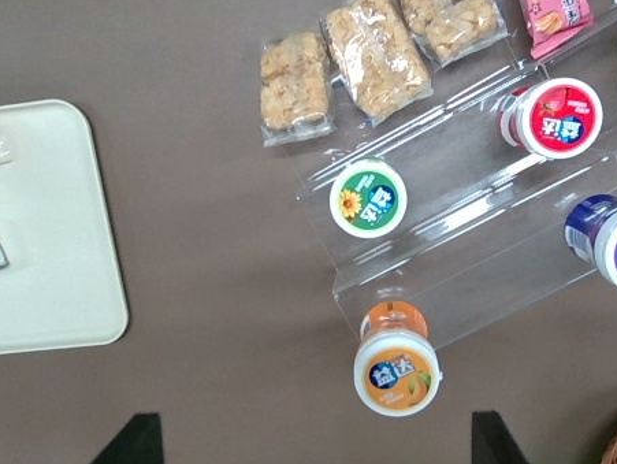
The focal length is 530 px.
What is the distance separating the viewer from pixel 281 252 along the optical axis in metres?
0.568

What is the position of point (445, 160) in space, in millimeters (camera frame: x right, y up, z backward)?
(139, 72, -524)

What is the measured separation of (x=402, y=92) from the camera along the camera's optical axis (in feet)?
1.531

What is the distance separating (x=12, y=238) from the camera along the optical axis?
1.988 feet

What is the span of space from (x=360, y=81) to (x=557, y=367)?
368 millimetres

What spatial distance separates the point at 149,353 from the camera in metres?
0.611

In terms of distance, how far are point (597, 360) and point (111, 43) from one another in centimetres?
60.9

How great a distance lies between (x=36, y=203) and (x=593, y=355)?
624 mm

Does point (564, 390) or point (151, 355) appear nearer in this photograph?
point (564, 390)

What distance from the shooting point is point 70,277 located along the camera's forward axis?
0.605m

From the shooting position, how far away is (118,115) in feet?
1.857

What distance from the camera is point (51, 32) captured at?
560 millimetres

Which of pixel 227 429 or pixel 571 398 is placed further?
pixel 227 429

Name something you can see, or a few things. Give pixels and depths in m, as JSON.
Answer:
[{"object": "red-lidded bottle", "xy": [554, 118], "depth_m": 0.346}]

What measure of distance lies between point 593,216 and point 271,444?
0.441 meters

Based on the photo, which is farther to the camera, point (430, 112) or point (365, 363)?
point (430, 112)

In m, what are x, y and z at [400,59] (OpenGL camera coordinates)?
(0.082, 0.154, -0.464)

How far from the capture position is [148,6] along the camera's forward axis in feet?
1.775
